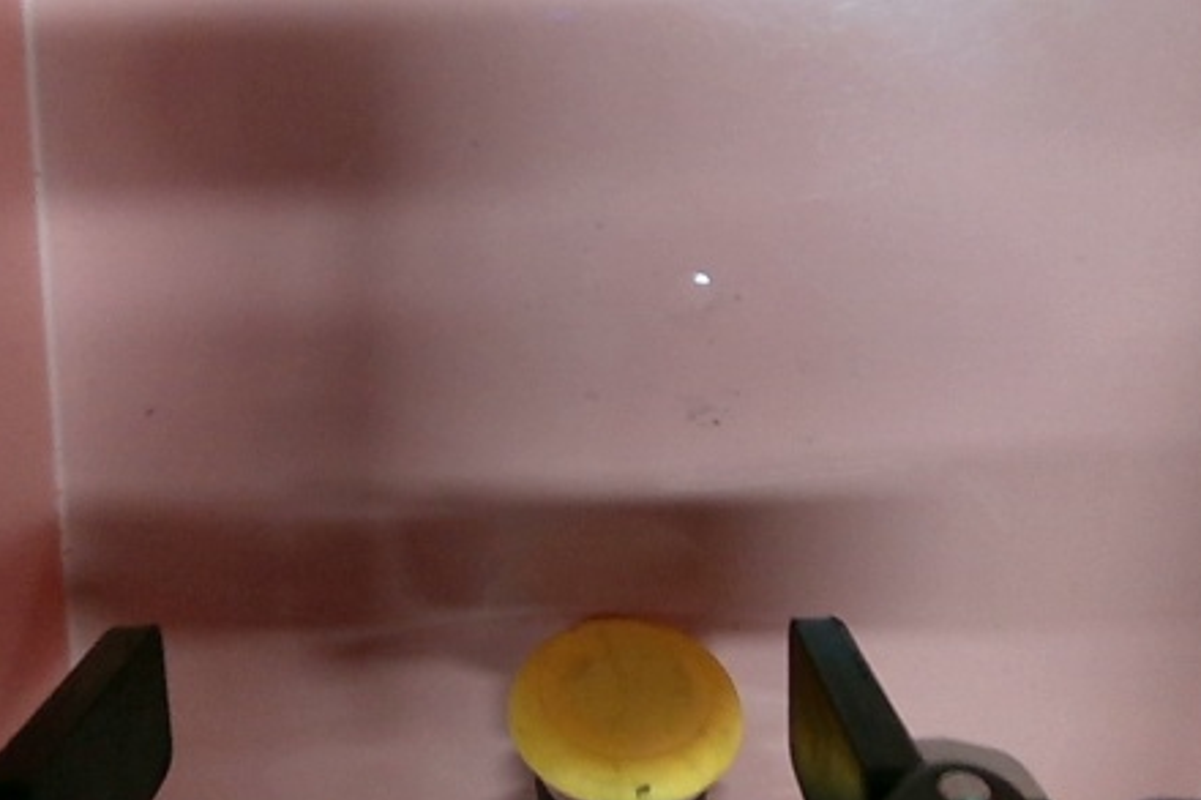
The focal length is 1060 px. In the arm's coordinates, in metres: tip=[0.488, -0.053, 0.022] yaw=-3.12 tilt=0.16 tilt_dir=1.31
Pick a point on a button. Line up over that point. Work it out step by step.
Button: at (623, 727)
Spot straight below the gripper: (494, 553)
Offset right in the image: about 0.023 m
Offset up in the image: about -0.014 m
Image right, in the arm's axes = (cos(yaw), sin(yaw)) = (cos(-3.12), sin(-3.12)) = (-1.000, -0.022)
Image up, in the arm's axes = (-sin(yaw), cos(yaw)) = (0.022, -1.000)
Move = offset right * image right + offset up * image up = 0.023 * (-1.000, -0.022) + (-0.014) * (0.022, -1.000) = (-0.023, 0.013) m
New position = tip + move = (0.488, -0.053) + (-0.023, 0.013) = (0.465, -0.040) m
Distance to move = sqrt((-0.023)^2 + 0.013^2) = 0.026 m
Lined up before moving (within 0.02 m)? 0.026 >= 0.02, so no
